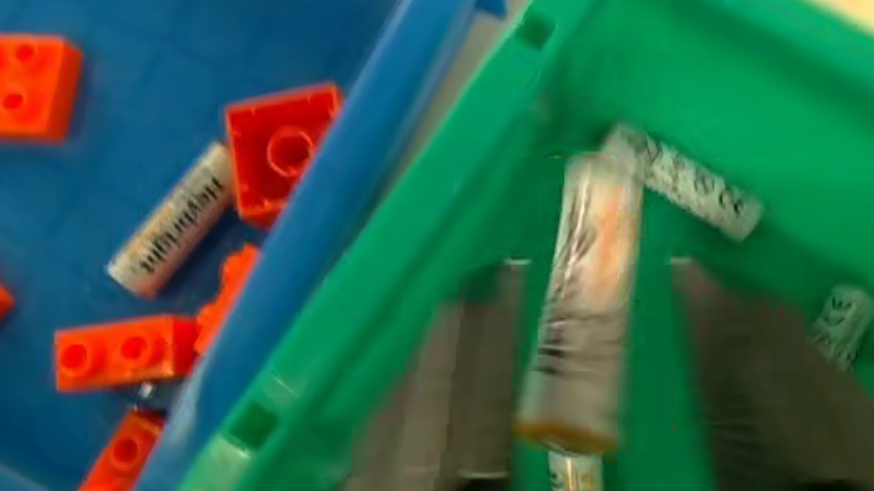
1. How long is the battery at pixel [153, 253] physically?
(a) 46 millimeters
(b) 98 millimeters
a
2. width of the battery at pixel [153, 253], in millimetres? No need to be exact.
15 millimeters.
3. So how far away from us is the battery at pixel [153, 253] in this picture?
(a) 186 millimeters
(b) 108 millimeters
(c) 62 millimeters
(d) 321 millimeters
a
